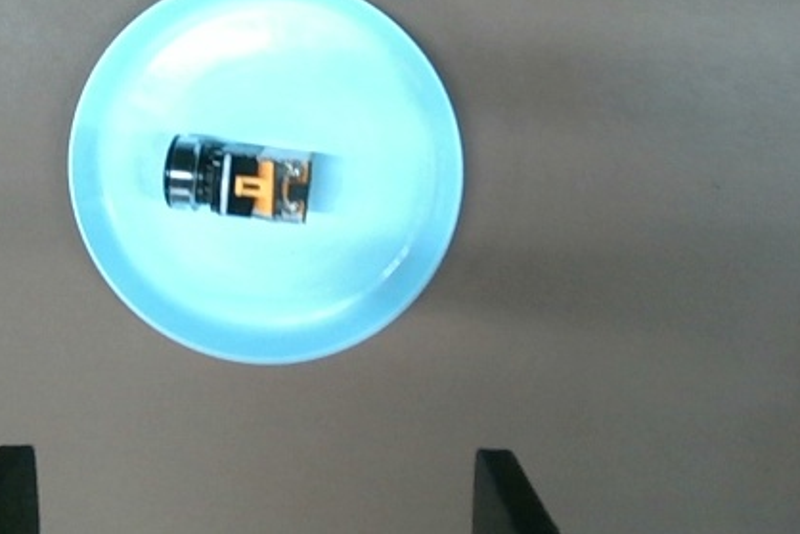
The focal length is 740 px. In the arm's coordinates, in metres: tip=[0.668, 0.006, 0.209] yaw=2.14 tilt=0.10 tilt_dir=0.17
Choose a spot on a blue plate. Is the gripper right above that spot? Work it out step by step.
Blue plate: at (259, 307)
Where the gripper would land: (298, 258)
Offset right in the image ≈ -0.020 m
Offset up in the image ≈ -0.025 m
Image right, in the arm's axes = (cos(yaw), sin(yaw)) = (cos(2.14), sin(2.14)) = (-0.539, 0.842)
Image up, in the arm's axes = (-sin(yaw), cos(yaw)) = (-0.842, -0.539)
Move = offset right × image right + offset up × image up = -0.020 × (-0.539, 0.842) + (-0.025) × (-0.842, -0.539) = (0.032, -0.003) m
New position = tip + move = (0.668, 0.006) + (0.032, -0.003) = (0.700, 0.003) m
Length of the move = √(0.032² + (-0.003)²) = 0.032 m
Lined up (within 0.02 m)? 0.032 ≥ 0.02, so no
